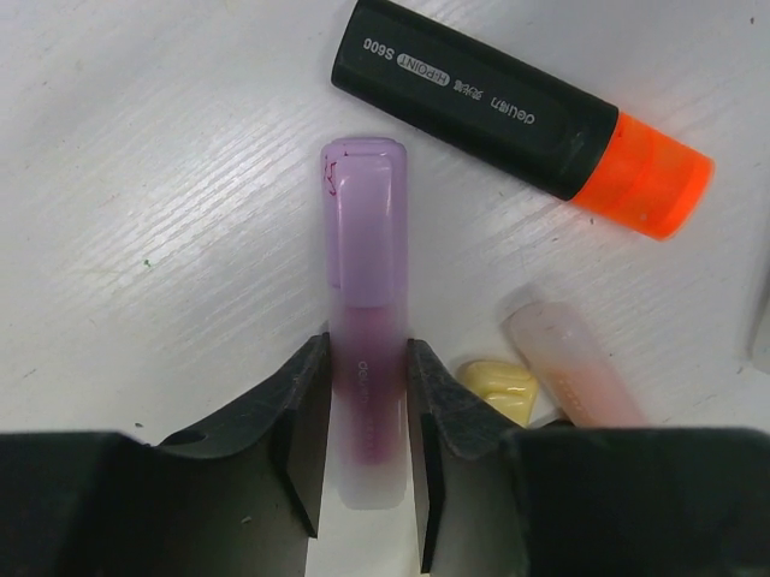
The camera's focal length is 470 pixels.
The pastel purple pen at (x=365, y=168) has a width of 2.3 cm.
